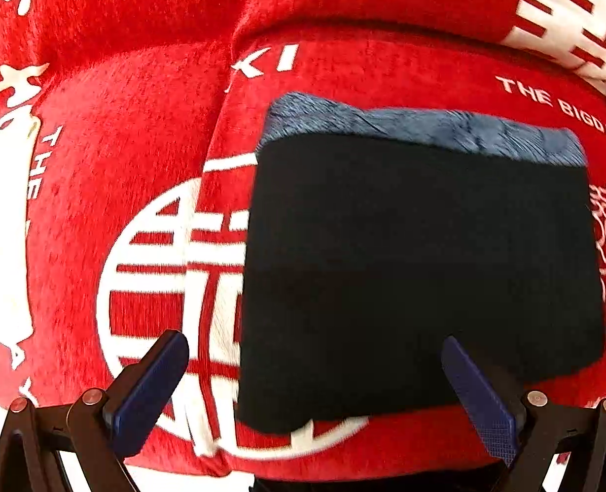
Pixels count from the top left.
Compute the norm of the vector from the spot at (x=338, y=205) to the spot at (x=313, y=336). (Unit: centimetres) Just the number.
7.0
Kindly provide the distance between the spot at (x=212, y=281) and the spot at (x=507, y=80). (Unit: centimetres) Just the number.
41.9
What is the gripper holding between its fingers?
The gripper is not holding anything; its fingers are open.
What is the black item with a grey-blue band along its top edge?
It is a folded piece of cloth that looks like a garment.
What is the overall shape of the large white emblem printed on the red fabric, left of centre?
The emblem is round.
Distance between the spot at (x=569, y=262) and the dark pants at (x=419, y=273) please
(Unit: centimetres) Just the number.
12.5
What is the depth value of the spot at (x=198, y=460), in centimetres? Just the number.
23.0
